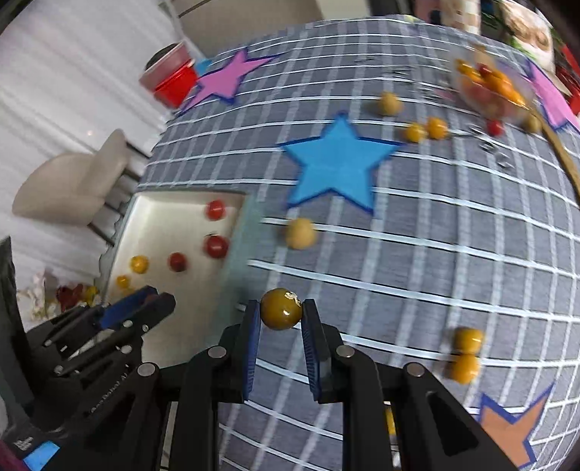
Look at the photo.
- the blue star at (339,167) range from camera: 21.8 centimetres
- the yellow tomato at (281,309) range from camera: 11.1 centimetres
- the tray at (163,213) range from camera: 28.9 centimetres
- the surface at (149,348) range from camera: 22.2 centimetres
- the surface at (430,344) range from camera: 14.0 centimetres
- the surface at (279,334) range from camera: 18.5 centimetres
